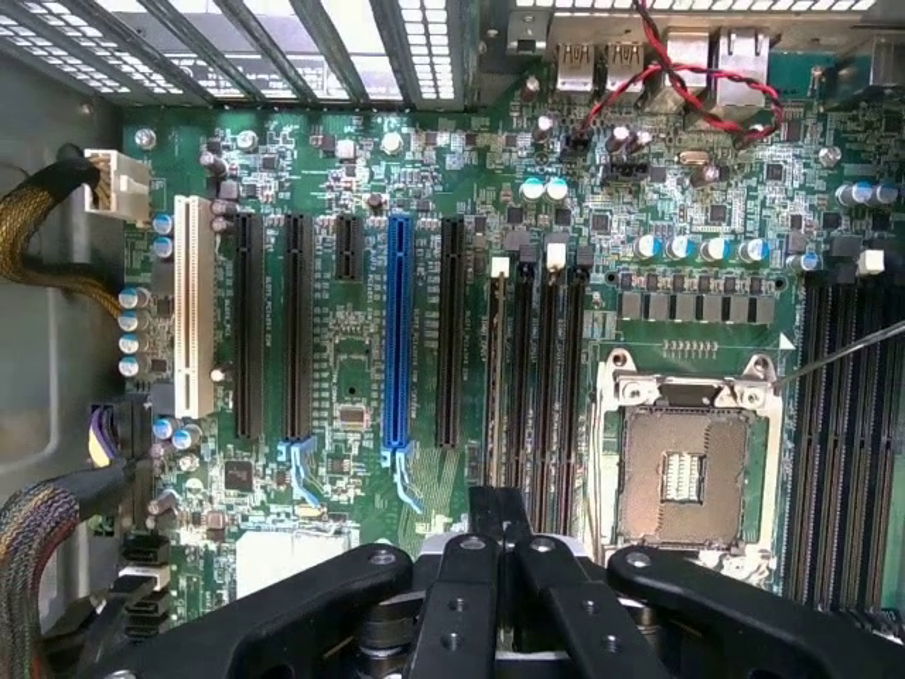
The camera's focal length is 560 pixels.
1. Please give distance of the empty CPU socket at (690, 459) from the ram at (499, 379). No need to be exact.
8 cm or so.
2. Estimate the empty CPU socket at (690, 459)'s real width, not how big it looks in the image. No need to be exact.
I'd estimate 5 cm.
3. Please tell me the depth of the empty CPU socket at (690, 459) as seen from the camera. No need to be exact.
The camera is 22 cm from the empty CPU socket at (690, 459).
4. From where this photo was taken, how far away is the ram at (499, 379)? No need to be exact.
22 cm.
